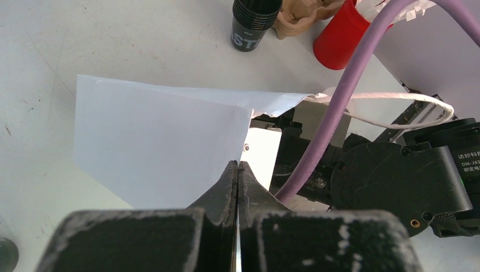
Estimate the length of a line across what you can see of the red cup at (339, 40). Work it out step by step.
Physical size ≈ 14.4 cm
Opposite edges: (322, 63), (360, 14)
Size in the image = √((360 − 322)² + (63 − 14)²) = 62 px
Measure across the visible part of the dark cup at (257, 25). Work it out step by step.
Physical size ≈ 8.1 cm
Opposite edges: (232, 25), (272, 25)
Size in the image = 272 − 232 = 40 px
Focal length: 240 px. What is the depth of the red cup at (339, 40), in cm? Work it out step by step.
Distance from the camera = focal length × physical size ÷ size in the image = 240 × 14.4 ÷ 62 = 55.7 cm
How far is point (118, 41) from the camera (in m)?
0.501
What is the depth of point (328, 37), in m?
0.560
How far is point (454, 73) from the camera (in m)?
0.606
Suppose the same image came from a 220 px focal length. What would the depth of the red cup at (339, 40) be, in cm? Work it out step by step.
Distance from the camera = focal length × physical size ÷ size in the image = 220 × 14.4 ÷ 62 = 51.1 cm
